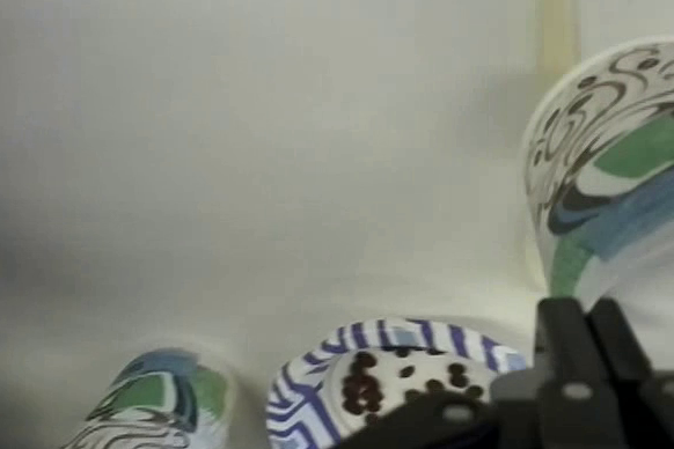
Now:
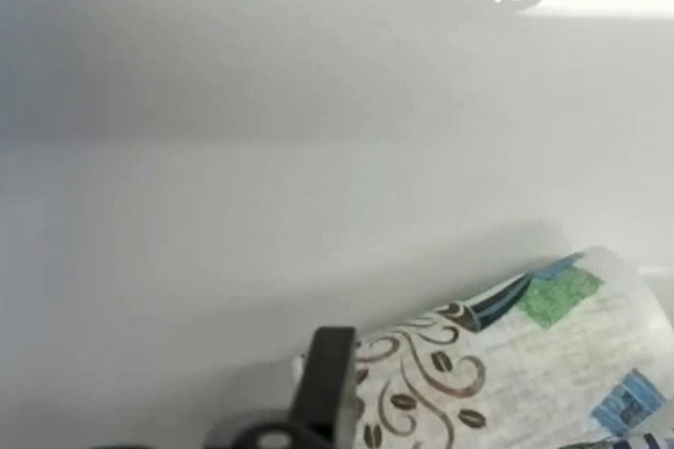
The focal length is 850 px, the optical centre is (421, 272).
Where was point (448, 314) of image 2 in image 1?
hidden
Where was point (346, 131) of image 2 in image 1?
[104, 41]
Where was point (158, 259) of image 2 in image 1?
out of view
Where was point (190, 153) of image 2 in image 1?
out of view
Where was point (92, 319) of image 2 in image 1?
out of view
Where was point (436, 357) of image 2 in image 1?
moved
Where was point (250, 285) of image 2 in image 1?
[63, 159]
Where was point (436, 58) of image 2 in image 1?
out of view
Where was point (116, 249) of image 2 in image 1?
out of view
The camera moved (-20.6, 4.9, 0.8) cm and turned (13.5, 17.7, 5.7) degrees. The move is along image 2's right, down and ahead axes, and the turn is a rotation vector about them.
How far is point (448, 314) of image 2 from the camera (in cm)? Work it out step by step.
In image 1: hidden, so can't triangulate
Depth ≈ 29.5 cm
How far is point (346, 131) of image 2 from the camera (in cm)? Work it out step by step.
In image 1: (104, 41)
Lens distortion: small
Without the rotation = (104, 41) rotated by (-13.5, -17.7, -5.7) degrees = (-244, 276)
Shift in x = -244 − 346 = -590 px
Pixels from centre = -244 − 421 = -665 px
Depth = (focal length × move right − pixels from centre × move ahead) / shift = (850 × (-20.6) − (-665) × 0.8) / (-590) = (-17510 − (-532)) / (-590) = -16978 / (-590) = 28.8 cm
